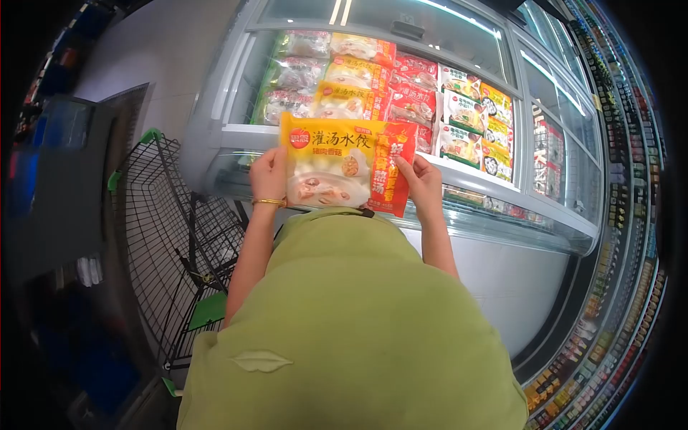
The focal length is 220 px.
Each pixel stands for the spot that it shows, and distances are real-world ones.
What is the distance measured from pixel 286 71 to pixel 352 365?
0.854 meters

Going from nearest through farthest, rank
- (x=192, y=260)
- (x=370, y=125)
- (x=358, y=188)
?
1. (x=370, y=125)
2. (x=358, y=188)
3. (x=192, y=260)

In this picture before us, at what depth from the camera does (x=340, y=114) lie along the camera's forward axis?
2.025ft

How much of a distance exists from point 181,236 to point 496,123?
1627 millimetres

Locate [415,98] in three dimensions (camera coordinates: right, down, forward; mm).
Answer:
(303, -493, 764)

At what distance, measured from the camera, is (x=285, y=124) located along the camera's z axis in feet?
1.134

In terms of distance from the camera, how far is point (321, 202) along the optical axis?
41.7cm

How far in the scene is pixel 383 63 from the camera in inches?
25.64

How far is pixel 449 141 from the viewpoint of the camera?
2.425 feet

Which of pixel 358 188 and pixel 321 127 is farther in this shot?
pixel 358 188

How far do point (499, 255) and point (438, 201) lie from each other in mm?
1582

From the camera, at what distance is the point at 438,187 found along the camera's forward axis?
1.116ft

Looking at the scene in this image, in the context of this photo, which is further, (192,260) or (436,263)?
(192,260)

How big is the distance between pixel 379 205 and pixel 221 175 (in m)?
0.444

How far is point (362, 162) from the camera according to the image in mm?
363

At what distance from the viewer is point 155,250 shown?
0.681m

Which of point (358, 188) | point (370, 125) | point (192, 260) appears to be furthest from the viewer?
point (192, 260)

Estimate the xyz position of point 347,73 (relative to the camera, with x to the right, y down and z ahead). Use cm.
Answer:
(2.4, -52.2, 65.9)

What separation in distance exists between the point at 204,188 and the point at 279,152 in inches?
9.83

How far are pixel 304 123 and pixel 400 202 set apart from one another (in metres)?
0.226

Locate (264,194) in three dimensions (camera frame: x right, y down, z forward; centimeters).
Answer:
(-12.4, -4.0, 34.0)

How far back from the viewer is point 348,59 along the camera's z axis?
0.647m
